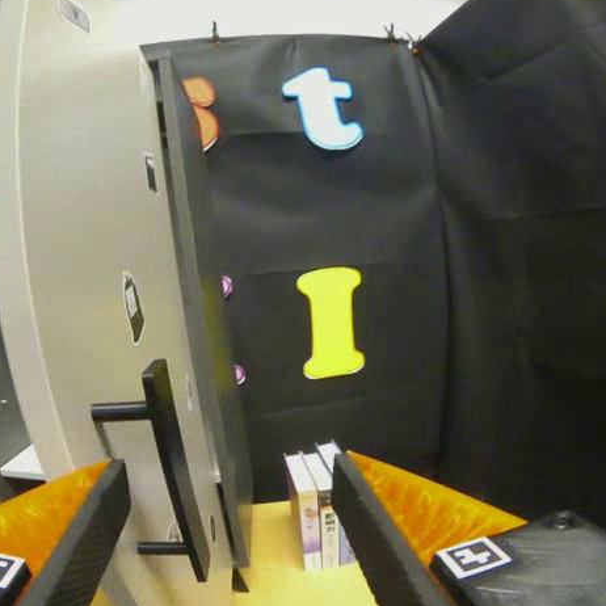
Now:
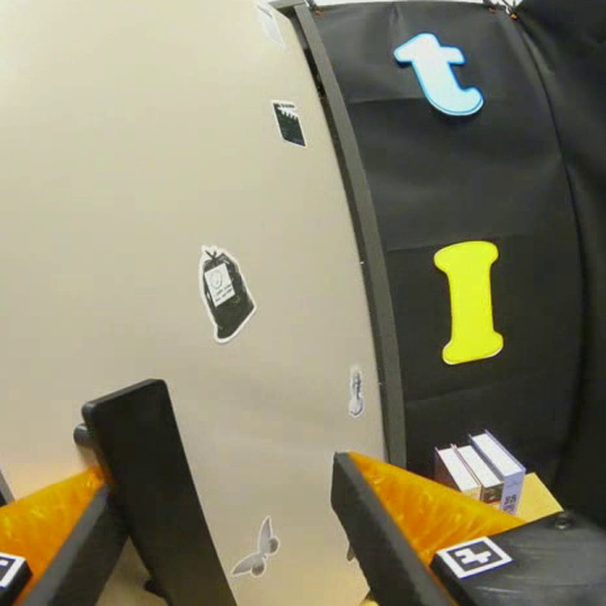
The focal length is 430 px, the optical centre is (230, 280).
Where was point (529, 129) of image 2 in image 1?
[407, 162]
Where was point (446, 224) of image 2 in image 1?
[312, 251]
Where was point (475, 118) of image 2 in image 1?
[352, 152]
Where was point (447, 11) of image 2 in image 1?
[347, 45]
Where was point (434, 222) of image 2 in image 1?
[301, 248]
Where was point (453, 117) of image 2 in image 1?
[329, 150]
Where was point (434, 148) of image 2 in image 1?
[308, 179]
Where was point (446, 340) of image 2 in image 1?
[307, 357]
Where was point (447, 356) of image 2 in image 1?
[309, 371]
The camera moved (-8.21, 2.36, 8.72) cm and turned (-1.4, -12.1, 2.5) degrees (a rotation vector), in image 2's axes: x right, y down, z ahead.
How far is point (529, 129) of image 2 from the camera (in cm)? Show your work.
Match in image 1: (407, 162)
Lens distortion: too large to triangulate
Depth ≈ 78.2 cm
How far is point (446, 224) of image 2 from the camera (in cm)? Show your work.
Match in image 1: (312, 251)
Lens distortion: too large to triangulate
Depth ≈ 85.3 cm
